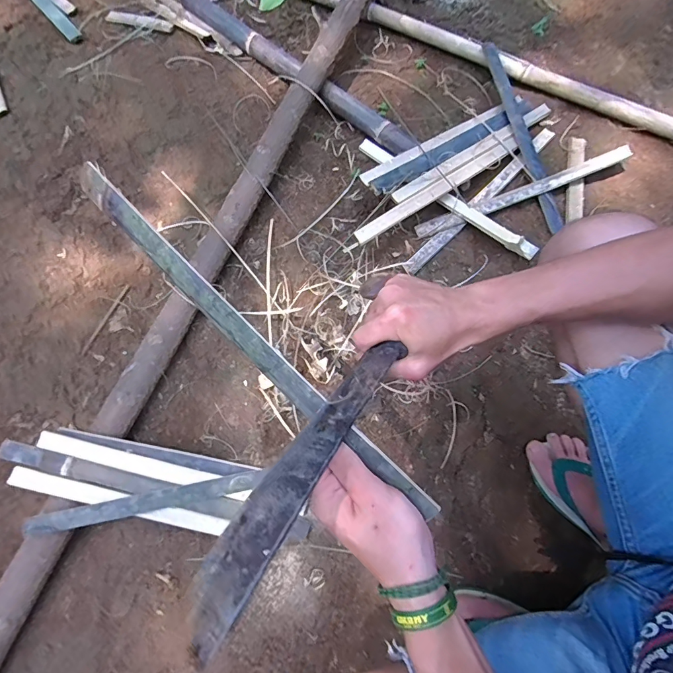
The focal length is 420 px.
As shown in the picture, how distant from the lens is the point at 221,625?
0.669ft

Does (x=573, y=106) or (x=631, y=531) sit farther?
(x=573, y=106)

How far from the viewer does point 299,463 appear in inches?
11.06

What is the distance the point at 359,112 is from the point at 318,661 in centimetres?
99.9

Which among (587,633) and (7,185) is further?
(7,185)

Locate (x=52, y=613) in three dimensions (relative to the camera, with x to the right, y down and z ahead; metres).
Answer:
(-0.448, 0.437, 0.656)

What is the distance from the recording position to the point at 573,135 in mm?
872

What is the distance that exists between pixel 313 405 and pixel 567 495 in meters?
0.509

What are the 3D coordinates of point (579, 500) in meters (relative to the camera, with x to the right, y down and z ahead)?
(0.359, 0.242, 0.615)

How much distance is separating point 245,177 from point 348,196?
0.685 feet

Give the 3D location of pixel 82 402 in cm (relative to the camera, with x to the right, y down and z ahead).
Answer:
(-45.8, 11.9, 75.0)

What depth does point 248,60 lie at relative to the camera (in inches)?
37.45

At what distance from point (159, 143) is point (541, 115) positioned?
0.809 metres

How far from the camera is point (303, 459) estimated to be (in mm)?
282

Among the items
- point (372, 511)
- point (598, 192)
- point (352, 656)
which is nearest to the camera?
point (372, 511)

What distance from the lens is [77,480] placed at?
646mm

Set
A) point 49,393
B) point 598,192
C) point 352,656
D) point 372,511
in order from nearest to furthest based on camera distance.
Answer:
point 372,511 < point 352,656 < point 49,393 < point 598,192

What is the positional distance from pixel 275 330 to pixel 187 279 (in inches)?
16.40

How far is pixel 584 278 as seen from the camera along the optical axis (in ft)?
1.153

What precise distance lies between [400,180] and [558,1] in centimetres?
64.2

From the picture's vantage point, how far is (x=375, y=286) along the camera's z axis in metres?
0.461

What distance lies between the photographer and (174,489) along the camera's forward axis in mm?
641
